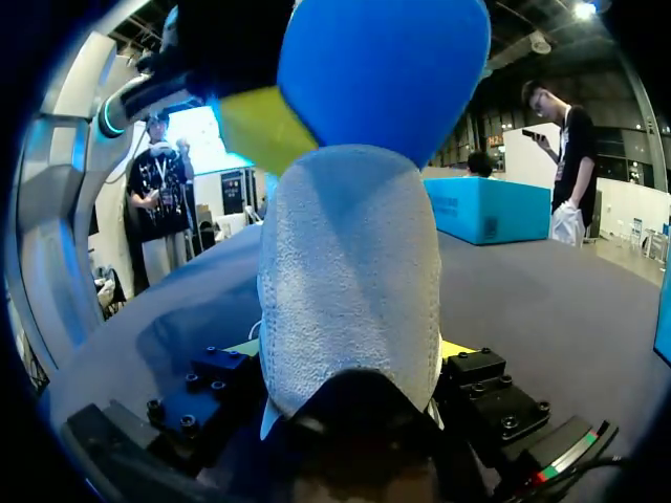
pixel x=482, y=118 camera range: 4.7 meters
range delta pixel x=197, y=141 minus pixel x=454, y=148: -4.4 meters
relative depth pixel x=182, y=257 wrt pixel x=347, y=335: 1.2 meters
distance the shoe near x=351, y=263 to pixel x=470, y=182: 0.4 meters
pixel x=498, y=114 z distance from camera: 4.1 meters
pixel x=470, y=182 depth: 0.4 meters
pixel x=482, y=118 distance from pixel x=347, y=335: 7.3 meters
